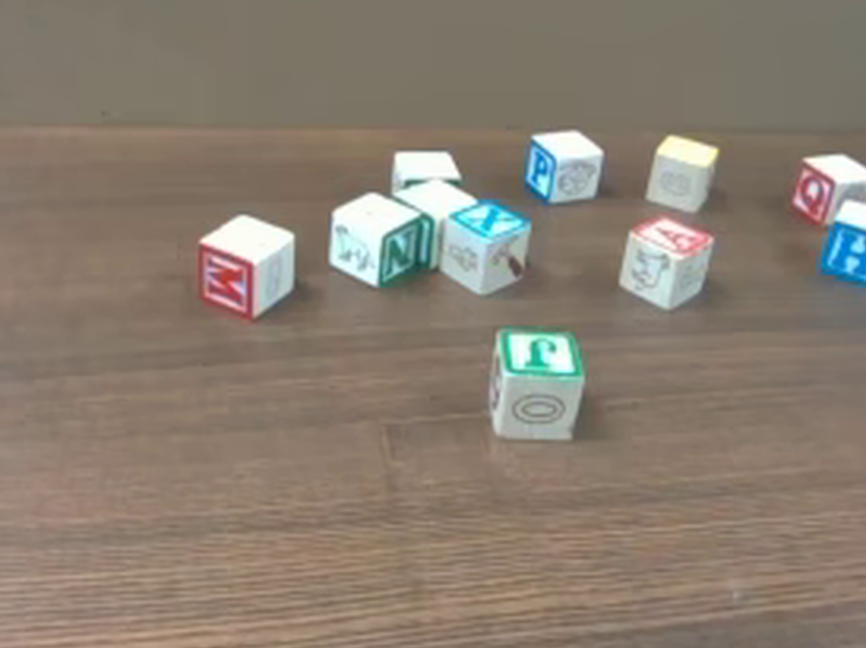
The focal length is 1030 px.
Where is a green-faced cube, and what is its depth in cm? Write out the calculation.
Position in the image: (384, 235)
Edges: (334, 221), (427, 261)
Size in the image = √((427 − 334)² + (261 − 221)²) = 101 px
Physical size ≈ 4.8 cm
Depth = focal length × physical size ÷ size in the image = 1030 × 4.8 ÷ 101 = 49.0 cm
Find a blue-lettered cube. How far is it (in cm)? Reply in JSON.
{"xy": [861, 235], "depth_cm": 51.0}
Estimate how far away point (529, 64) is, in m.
0.635
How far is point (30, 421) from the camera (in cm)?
37.2
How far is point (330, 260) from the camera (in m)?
0.489
